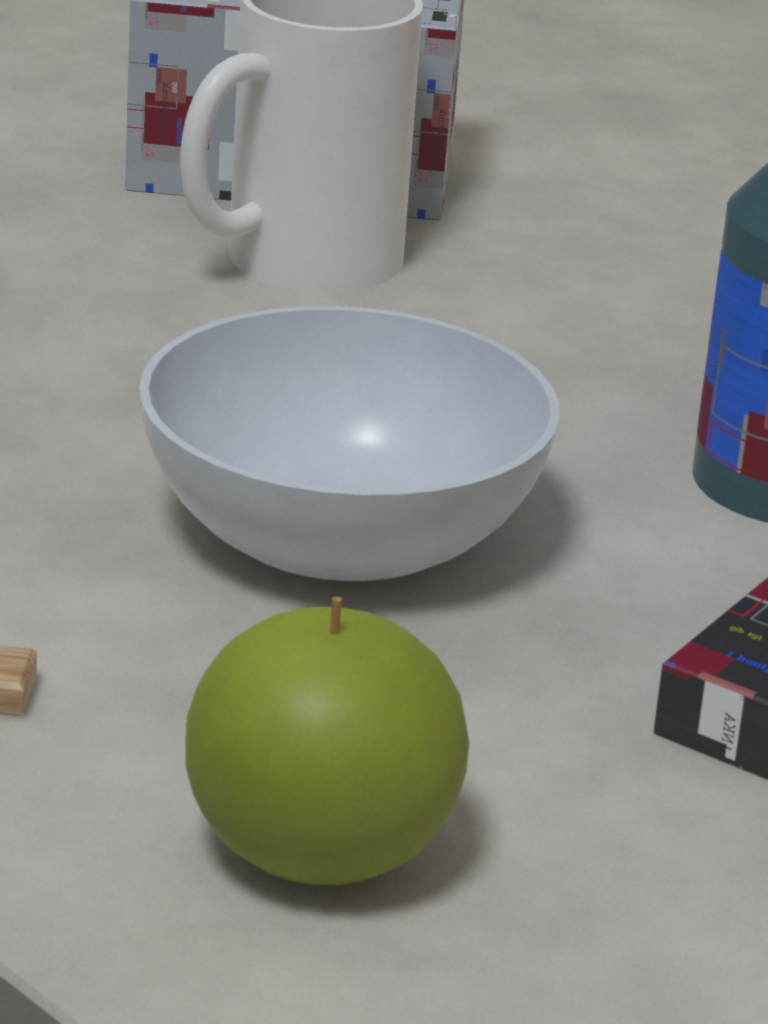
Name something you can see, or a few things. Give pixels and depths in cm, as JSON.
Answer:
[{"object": "bowl", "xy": [347, 433], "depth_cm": 100.5}]

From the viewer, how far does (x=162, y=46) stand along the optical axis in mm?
1182

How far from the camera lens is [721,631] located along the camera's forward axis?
2.892ft

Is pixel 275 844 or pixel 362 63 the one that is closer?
pixel 275 844

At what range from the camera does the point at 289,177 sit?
1118 millimetres

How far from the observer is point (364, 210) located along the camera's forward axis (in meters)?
1.127

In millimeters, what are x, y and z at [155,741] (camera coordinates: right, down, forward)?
(-66, 66, 856)

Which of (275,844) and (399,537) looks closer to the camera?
(275,844)

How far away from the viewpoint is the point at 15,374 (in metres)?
1.058

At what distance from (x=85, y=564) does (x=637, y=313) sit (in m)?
0.292

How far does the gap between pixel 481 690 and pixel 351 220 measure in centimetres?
29.0

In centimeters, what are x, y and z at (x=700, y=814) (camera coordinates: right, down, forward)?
(9.0, 8.6, 84.1)

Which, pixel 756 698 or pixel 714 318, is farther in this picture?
pixel 714 318

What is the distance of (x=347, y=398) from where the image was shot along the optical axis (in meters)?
1.007

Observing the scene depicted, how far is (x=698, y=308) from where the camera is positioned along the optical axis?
1.149 meters

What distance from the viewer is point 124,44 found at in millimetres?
1366

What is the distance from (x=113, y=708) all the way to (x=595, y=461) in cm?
23.4

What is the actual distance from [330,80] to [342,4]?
0.066 metres
